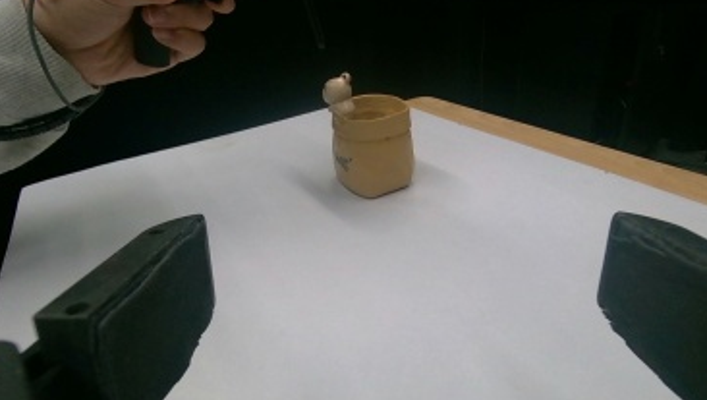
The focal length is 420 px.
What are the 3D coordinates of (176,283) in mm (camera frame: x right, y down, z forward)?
(-32, 15, 76)

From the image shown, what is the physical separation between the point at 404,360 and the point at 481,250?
116mm

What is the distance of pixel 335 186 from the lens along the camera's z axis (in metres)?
0.422

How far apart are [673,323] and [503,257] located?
9.38 inches

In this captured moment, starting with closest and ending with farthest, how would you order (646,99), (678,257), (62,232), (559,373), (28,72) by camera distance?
(678,257) → (559,373) → (28,72) → (62,232) → (646,99)

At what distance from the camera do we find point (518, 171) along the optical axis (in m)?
0.414

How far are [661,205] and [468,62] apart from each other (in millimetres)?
1197

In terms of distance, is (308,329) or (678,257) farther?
(308,329)

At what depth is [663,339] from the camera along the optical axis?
70 millimetres

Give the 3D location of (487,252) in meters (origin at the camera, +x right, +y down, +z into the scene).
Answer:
(0.099, 0.038, 0.306)

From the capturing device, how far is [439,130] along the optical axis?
1.757 ft

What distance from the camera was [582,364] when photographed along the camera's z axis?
8.45 inches

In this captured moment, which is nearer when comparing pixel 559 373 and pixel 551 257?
pixel 559 373

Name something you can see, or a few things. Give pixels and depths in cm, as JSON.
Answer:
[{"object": "tan pot", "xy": [373, 145], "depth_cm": 36.8}]

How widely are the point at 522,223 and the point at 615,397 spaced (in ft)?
0.519

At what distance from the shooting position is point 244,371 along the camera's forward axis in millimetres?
234

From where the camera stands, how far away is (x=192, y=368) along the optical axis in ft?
0.784

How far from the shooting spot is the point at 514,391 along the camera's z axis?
0.205 metres
